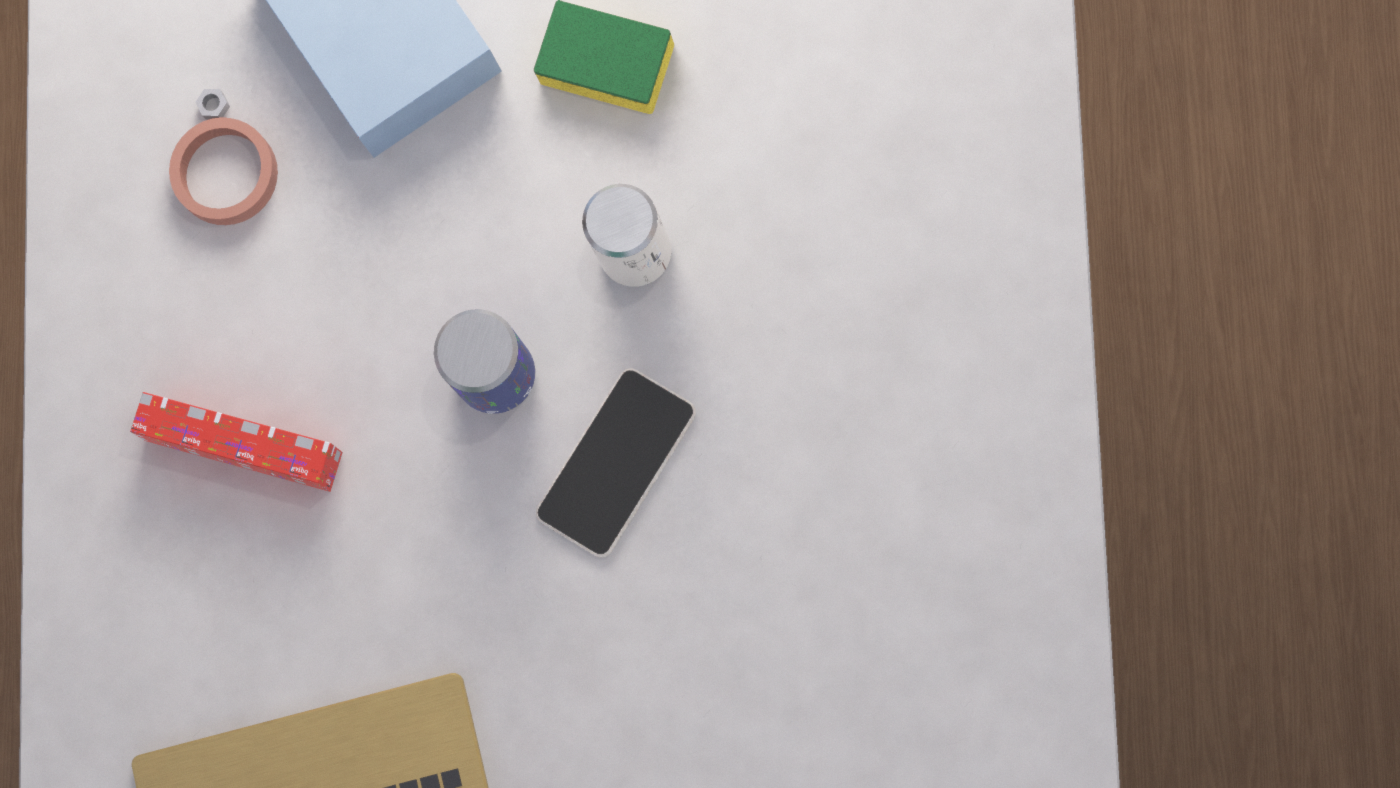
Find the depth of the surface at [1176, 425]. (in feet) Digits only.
11.4

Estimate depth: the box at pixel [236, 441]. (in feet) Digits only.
8.7

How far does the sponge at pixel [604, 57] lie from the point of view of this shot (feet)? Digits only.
8.9

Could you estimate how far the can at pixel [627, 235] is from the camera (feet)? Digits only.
8.5

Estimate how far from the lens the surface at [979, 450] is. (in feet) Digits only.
8.7

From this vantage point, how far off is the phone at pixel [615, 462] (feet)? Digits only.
8.7

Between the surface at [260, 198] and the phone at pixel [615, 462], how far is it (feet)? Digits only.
1.3

